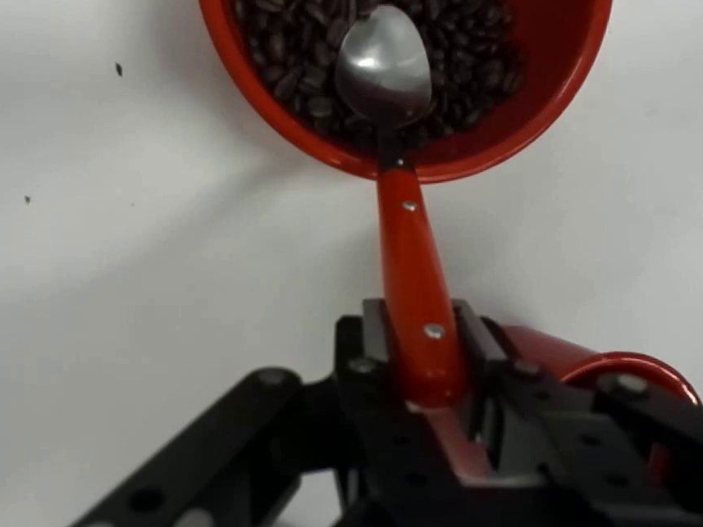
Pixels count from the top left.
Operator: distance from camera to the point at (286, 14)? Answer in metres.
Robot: approx. 0.229 meters
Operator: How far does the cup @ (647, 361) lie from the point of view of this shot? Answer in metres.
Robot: approx. 0.247 meters
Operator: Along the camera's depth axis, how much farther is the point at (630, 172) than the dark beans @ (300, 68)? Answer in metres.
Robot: approx. 0.091 meters
